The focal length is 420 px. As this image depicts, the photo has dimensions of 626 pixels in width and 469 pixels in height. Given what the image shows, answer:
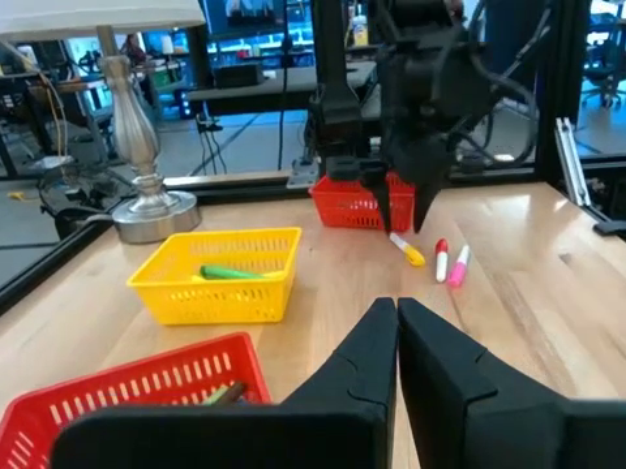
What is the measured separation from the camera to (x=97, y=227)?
2.263ft

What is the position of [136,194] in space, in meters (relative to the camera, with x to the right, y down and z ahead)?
(-0.299, -0.067, 0.746)

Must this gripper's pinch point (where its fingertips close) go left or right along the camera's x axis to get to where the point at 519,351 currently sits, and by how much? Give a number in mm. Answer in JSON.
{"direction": "right", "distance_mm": 157}

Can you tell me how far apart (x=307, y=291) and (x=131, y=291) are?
21.4cm

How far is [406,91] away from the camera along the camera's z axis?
0.395 m

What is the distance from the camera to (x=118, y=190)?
2682mm

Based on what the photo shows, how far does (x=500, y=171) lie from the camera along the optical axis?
2.347 ft

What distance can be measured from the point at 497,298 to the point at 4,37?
0.615m

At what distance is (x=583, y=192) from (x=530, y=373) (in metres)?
0.399

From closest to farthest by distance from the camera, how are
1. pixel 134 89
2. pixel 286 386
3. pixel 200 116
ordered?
pixel 286 386 < pixel 134 89 < pixel 200 116

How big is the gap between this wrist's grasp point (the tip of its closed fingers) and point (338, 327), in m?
0.306

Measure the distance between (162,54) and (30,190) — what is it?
2.144 meters

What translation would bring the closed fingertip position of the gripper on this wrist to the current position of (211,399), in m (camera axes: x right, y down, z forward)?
(-0.093, 0.100, 0.205)

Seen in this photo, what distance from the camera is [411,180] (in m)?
0.420

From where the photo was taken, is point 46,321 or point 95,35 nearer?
point 46,321

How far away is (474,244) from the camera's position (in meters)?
0.524

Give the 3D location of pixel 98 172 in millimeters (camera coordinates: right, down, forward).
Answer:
(-1678, -486, 3470)

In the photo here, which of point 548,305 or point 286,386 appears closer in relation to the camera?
point 286,386

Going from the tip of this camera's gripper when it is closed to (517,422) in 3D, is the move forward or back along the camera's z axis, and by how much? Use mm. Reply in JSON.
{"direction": "back", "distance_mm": 67}

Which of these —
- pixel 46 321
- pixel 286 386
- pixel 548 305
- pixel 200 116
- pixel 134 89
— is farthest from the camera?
pixel 200 116

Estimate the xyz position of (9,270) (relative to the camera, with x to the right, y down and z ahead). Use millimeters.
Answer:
(-1729, 207, 2557)

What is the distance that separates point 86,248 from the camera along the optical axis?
648mm

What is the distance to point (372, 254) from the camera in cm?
53.0

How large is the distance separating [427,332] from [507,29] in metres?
0.772

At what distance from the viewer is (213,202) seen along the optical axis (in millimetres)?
758

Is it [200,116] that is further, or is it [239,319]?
[200,116]

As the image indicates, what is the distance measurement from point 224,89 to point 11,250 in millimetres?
2421
